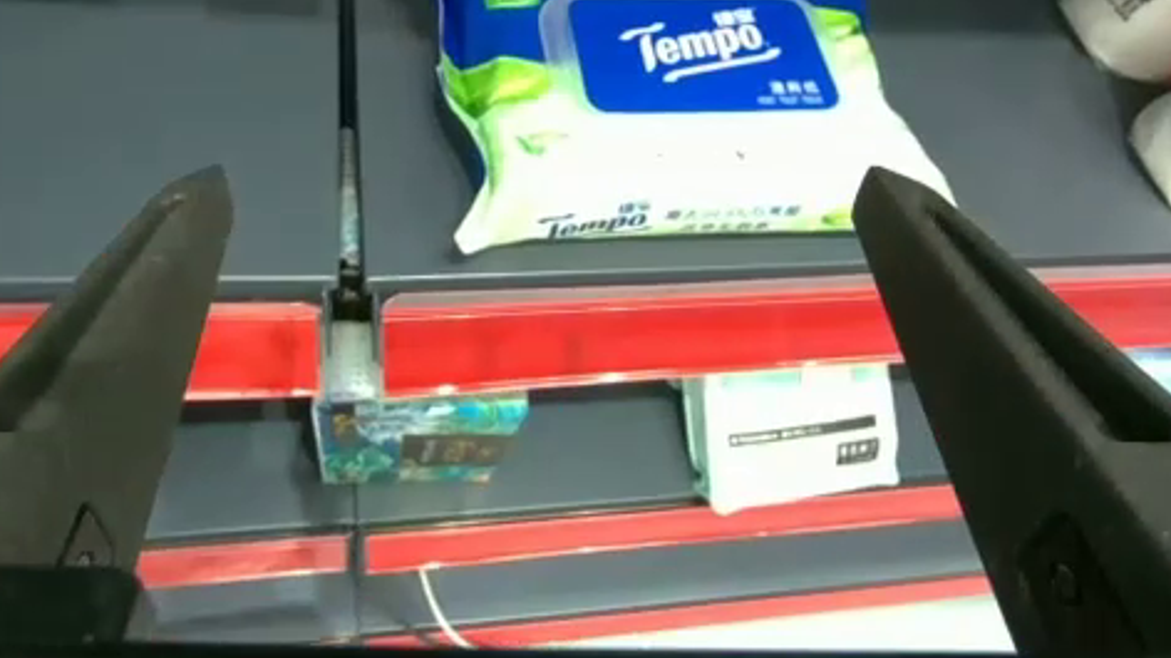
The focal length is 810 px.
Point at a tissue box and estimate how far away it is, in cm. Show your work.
Location: (437, 438)
Edge pixels: (320, 445), (513, 436)
Span in the image = √((513 − 320)² + (445 − 436)²) = 193 px
Physical span ≈ 13.2 cm
Distance = focal length × physical span / span in the image = 810 × 13.2 / 193 = 55.4 cm
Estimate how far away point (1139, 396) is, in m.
0.08
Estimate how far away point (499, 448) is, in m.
0.57
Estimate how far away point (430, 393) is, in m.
0.31
